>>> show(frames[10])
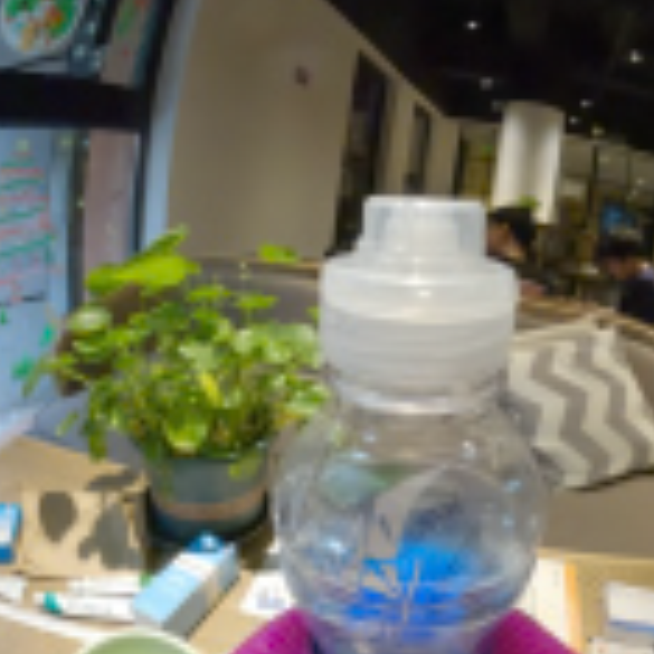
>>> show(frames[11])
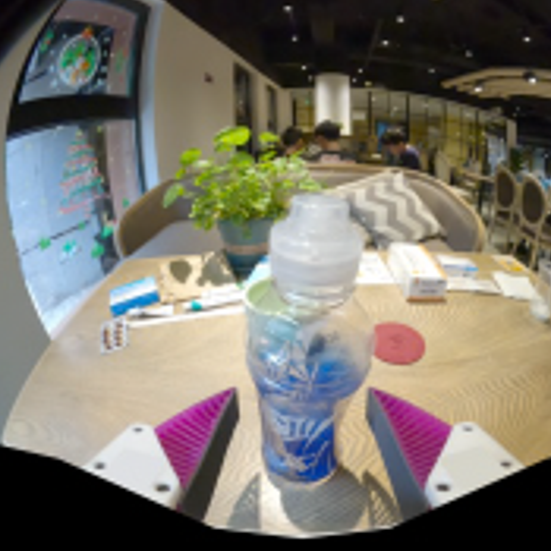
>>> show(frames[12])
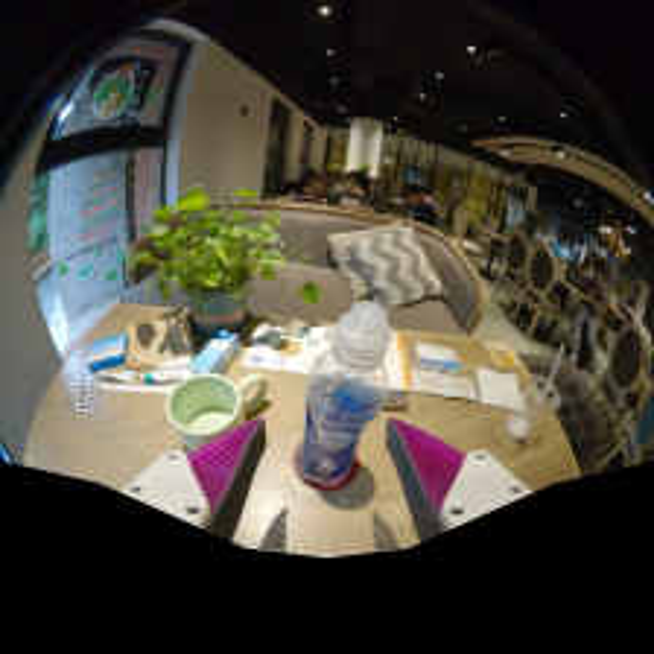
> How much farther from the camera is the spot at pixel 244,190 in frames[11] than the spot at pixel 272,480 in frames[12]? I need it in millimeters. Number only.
229
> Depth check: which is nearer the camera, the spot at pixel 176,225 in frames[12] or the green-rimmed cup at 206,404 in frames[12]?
green-rimmed cup at 206,404 in frames[12]
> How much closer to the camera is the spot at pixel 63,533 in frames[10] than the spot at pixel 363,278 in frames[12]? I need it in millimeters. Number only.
819
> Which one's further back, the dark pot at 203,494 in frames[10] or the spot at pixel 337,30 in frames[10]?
spot at pixel 337,30 in frames[10]
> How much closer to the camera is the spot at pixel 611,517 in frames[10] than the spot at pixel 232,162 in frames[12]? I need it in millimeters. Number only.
1181
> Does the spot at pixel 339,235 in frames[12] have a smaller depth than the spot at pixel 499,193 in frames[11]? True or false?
True.
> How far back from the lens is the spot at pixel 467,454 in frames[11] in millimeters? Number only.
62
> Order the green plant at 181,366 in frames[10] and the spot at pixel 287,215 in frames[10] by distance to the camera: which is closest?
green plant at 181,366 in frames[10]
